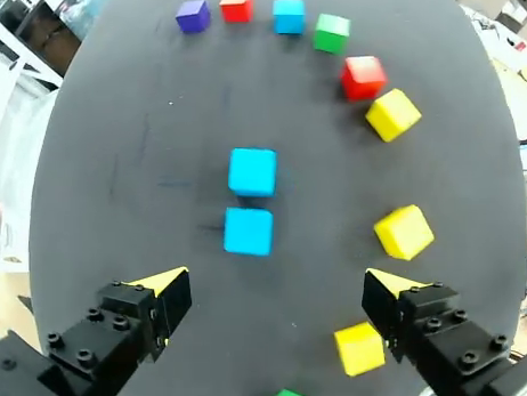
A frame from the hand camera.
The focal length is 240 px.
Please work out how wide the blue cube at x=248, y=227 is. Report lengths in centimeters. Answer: 3.3
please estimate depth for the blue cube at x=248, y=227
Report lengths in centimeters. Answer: 16.8
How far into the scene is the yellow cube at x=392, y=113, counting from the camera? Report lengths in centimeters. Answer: 17.7
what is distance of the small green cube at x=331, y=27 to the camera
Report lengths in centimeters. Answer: 19.9
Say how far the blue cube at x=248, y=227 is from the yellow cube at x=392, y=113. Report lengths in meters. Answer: 0.148
